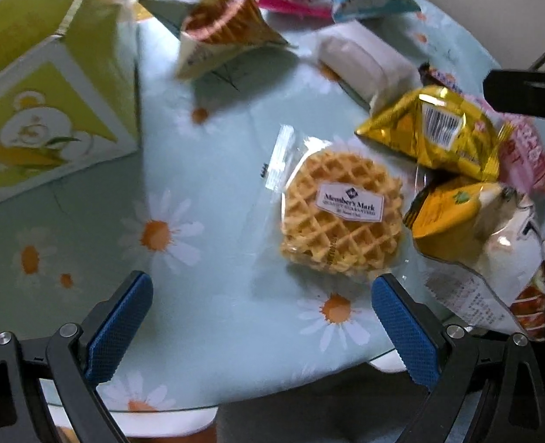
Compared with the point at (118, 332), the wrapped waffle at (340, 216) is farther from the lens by 0.081 metres.
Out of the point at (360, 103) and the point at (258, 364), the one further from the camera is the point at (360, 103).
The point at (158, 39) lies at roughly 0.224 metres from the camera.
